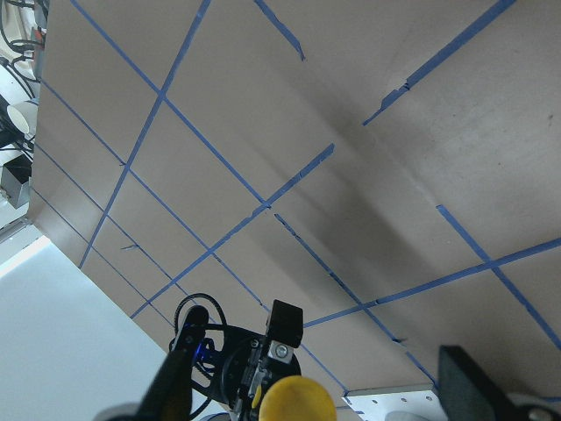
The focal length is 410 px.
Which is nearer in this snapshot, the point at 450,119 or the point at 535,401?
the point at 450,119

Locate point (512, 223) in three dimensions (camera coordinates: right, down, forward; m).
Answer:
(0.260, 0.014, 0.461)

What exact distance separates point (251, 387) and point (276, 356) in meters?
0.03

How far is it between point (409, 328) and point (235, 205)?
13.93 inches

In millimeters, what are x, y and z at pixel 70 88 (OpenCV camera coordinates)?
(-400, -231, 767)

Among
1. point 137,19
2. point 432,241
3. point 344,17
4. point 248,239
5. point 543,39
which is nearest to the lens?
point 543,39

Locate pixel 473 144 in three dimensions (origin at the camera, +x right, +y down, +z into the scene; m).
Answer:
(0.203, -0.070, 0.432)

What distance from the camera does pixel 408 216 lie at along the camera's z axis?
0.53 m

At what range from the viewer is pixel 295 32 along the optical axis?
0.46 meters

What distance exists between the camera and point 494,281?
1.704 feet

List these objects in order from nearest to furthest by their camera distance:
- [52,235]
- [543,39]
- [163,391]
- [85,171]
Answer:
[163,391], [543,39], [85,171], [52,235]

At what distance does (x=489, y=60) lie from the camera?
0.38 metres

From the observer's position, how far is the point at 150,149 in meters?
0.75

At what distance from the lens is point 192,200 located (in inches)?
30.38

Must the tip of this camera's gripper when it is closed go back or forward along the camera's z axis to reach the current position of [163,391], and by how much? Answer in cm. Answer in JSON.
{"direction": "back", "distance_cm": 4.4}

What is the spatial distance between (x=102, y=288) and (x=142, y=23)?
3.337 feet

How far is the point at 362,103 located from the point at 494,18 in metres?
0.15

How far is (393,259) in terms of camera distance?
589 mm

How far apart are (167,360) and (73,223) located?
1.16 m

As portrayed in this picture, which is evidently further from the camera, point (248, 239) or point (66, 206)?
point (66, 206)

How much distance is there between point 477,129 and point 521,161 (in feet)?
0.18

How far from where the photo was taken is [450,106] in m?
0.42

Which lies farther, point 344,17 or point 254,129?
point 254,129

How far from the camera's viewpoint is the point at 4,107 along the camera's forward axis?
1.09 metres

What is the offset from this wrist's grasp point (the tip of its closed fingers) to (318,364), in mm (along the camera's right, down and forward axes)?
(67, 277, 726)

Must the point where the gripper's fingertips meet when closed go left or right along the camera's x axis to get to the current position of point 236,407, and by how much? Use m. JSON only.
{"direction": "left", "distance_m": 0.049}

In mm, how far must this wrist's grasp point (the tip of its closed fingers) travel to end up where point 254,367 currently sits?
217
